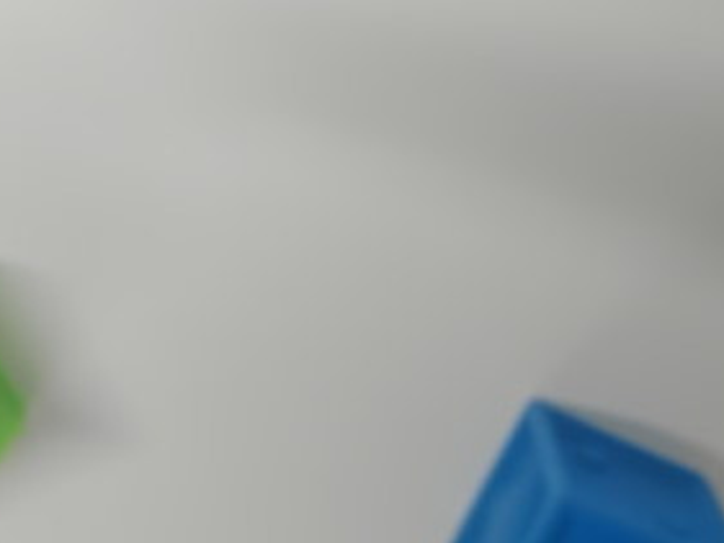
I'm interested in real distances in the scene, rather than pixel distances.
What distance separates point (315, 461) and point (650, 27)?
146 mm

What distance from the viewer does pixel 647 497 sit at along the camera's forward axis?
12.91 inches

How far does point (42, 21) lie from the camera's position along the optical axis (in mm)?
325

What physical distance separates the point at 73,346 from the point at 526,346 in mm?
122

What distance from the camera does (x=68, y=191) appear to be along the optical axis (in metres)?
0.339

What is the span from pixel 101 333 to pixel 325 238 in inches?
2.61

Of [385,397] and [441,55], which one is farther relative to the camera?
[385,397]

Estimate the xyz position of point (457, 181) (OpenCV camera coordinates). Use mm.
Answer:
(25, -23, 337)

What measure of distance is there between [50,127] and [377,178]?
3.35 inches

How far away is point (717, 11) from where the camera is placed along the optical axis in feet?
1.059

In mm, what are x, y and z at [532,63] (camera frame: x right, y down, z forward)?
(43, -53, 327)

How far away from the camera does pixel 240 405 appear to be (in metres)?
0.356

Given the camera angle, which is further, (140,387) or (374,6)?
(140,387)

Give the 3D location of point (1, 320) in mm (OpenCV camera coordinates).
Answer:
(-97, 13, 349)

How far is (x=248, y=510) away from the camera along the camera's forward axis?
1.199ft

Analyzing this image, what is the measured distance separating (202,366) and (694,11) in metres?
0.157

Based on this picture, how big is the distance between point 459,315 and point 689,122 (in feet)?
0.253

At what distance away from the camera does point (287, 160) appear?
33.5 cm

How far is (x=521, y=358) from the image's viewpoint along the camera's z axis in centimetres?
35.1

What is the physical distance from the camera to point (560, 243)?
0.341 meters

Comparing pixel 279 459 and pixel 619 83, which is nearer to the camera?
pixel 619 83
